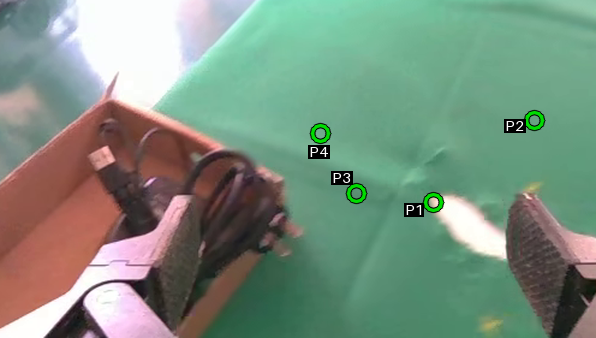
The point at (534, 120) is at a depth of 45 centimeters.
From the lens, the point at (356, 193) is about 42 centimeters away.
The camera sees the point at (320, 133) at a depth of 47 centimeters.
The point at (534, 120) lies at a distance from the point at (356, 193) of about 18 centimeters.
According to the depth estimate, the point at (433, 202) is 41 centimeters from the camera.
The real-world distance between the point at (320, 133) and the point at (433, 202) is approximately 12 centimeters.
